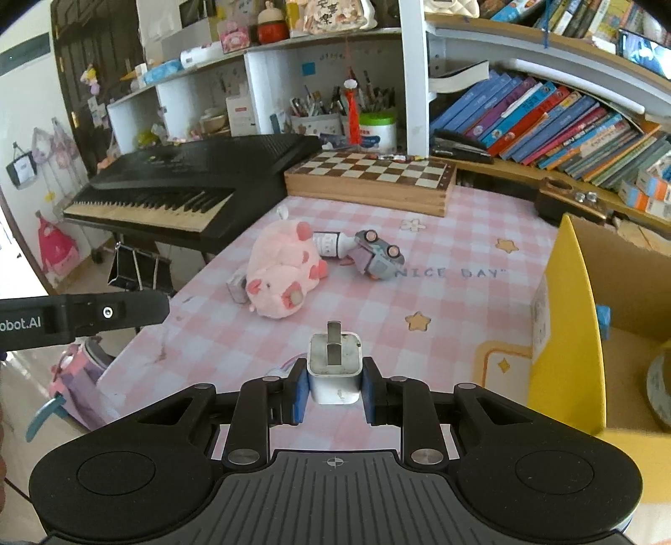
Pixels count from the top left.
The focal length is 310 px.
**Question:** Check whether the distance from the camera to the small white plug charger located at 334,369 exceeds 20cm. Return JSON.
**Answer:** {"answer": false}

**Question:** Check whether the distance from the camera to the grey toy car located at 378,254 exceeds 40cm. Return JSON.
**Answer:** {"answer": false}

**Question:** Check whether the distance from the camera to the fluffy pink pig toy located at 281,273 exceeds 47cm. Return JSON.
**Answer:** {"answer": false}

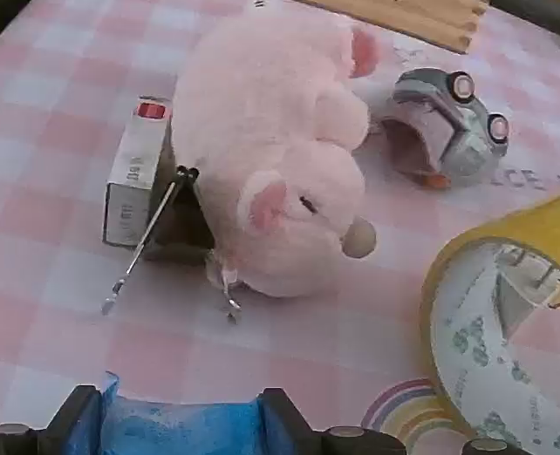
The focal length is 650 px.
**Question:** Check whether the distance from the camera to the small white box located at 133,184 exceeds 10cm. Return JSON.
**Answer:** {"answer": true}

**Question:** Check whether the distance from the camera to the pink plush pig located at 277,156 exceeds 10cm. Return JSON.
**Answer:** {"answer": true}

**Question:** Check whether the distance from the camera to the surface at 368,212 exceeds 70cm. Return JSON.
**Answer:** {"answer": false}

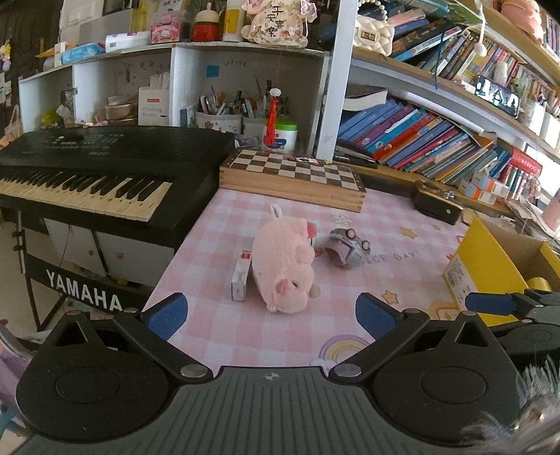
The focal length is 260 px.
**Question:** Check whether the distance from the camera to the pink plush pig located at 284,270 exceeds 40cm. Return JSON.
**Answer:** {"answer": false}

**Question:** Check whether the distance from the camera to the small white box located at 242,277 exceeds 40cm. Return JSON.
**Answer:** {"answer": false}

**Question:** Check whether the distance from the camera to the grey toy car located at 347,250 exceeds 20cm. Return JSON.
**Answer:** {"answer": true}

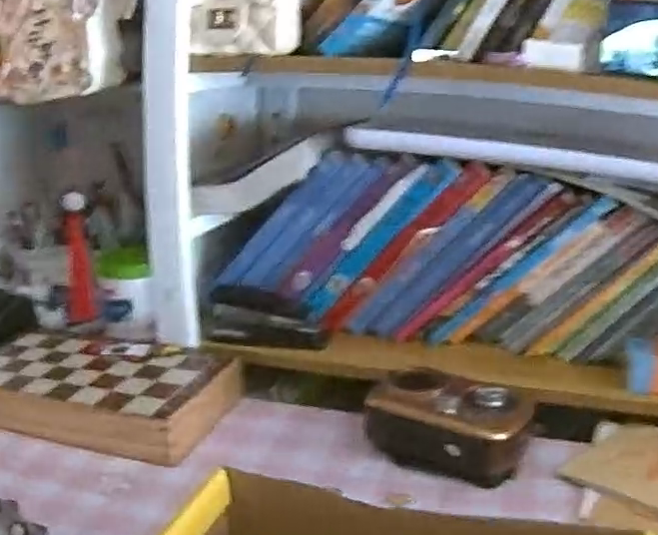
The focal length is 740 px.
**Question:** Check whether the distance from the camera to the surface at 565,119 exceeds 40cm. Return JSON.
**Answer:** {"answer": true}

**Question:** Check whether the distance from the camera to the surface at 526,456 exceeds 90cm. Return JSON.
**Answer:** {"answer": false}

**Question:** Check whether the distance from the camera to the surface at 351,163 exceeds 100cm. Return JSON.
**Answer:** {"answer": false}

